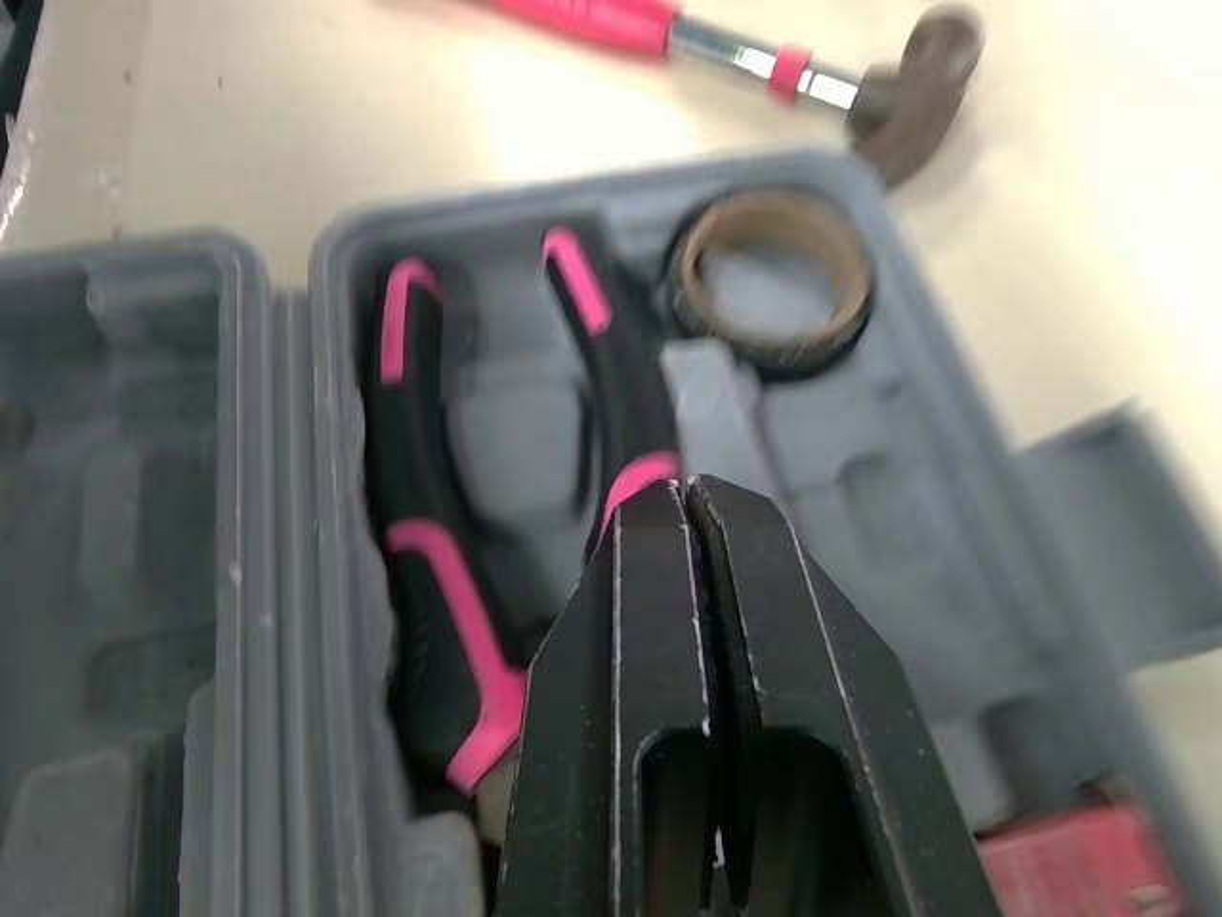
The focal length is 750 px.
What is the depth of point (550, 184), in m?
0.152
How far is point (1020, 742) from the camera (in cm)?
12.0
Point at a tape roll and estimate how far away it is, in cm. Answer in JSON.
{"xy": [795, 220], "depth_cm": 15.5}
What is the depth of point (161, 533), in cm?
13.5
